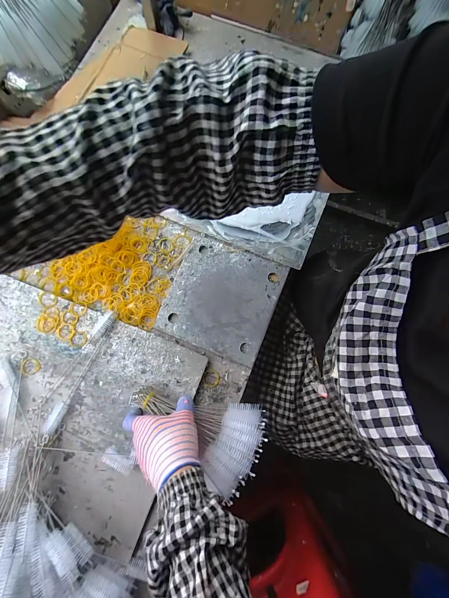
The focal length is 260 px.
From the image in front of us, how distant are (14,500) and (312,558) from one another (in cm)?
69.0

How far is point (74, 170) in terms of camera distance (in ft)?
0.625

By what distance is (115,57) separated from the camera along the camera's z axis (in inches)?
22.78

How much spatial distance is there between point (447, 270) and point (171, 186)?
233 mm

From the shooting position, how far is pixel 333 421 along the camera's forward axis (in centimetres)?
48.4

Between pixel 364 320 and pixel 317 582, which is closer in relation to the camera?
pixel 364 320

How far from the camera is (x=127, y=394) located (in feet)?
1.455

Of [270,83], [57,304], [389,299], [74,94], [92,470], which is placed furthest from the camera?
[74,94]

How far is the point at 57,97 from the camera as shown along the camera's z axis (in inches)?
21.74

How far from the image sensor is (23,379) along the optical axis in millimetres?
442

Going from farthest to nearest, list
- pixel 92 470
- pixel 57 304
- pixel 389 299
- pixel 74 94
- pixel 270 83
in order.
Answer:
pixel 74 94 > pixel 57 304 > pixel 92 470 > pixel 389 299 > pixel 270 83

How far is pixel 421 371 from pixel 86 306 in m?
0.490

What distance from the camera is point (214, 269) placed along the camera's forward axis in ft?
1.623

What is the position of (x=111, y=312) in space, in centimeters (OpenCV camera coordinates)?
(-20.0, 2.4, 46.4)

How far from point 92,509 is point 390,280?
0.526 meters

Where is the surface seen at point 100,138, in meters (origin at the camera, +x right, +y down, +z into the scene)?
(-0.092, -0.119, 0.194)

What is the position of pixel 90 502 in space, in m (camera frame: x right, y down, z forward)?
(-0.211, 0.321, 0.413)

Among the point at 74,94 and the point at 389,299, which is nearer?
the point at 389,299

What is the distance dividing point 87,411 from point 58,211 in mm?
363

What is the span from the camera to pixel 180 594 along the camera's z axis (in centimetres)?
22.3

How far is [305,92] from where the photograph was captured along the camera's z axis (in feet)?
0.640

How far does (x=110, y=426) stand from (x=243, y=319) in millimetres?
286

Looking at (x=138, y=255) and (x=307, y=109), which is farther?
(x=138, y=255)
